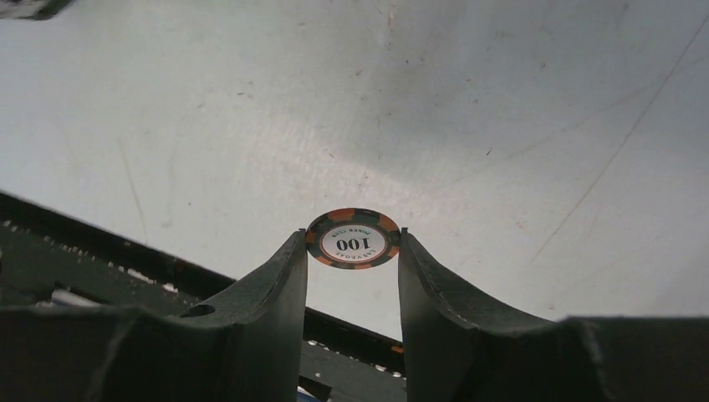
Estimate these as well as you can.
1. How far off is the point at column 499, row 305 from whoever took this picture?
The camera is 0.078 m from the point at column 499, row 305.
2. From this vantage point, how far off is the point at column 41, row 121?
Depth: 0.219 m.
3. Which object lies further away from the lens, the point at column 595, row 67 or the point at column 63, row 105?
I'd go with the point at column 63, row 105.
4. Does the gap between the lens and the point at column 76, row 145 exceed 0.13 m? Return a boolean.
true
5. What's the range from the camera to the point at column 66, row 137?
Roughly 0.221 m from the viewpoint.
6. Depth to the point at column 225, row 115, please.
Maybe 0.200 m.
